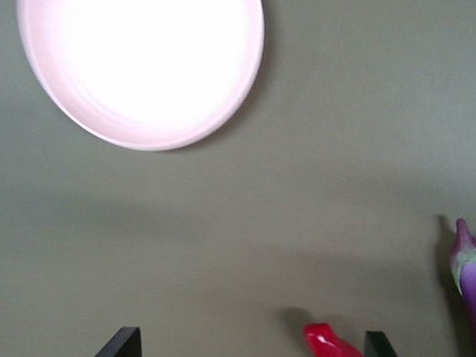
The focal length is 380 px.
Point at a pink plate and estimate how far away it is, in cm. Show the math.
Pixel: (147, 56)
Endpoints: (29, 60), (260, 60)
Size in pixels = 260 - 29 = 231 px
Actual size: about 19.4 cm
Distance = focal length * actual size / size in pixels = 380 * 19.4 / 231 = 31.9 cm
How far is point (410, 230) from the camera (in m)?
0.370
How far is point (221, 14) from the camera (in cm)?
32.7
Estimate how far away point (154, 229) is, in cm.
37.2
